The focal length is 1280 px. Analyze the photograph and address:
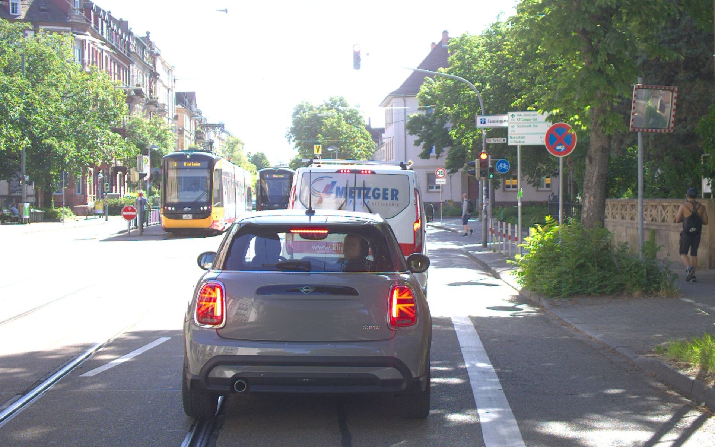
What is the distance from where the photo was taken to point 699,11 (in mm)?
21619

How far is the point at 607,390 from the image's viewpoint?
10817 millimetres

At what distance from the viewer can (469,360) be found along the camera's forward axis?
12.5 m

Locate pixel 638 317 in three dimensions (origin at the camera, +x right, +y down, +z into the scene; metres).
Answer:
(3.77, 1.31, 17.00)

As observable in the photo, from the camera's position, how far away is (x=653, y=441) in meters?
8.54

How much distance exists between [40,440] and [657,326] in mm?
9676

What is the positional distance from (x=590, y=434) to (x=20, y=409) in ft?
13.6

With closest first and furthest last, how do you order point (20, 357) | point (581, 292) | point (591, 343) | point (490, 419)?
point (490, 419)
point (20, 357)
point (591, 343)
point (581, 292)

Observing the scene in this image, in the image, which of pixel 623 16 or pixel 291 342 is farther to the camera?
pixel 623 16

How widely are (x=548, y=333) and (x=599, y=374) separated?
3622 millimetres

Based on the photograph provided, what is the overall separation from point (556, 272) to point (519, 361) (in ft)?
27.0

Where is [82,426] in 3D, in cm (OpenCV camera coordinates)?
(-183, 139, 858)

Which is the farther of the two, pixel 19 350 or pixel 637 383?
pixel 19 350

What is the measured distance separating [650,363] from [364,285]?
4.91 metres

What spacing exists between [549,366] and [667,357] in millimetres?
1283

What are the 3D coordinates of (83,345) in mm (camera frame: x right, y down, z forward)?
(-2834, 1309, 13313)

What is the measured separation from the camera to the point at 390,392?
8320mm

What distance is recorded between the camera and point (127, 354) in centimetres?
1247

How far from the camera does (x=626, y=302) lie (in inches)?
757

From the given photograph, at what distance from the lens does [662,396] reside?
34.6 feet

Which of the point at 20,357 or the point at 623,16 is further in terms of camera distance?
the point at 623,16

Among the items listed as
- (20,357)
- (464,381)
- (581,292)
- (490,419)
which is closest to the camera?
(490,419)

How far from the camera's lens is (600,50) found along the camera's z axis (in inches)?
805
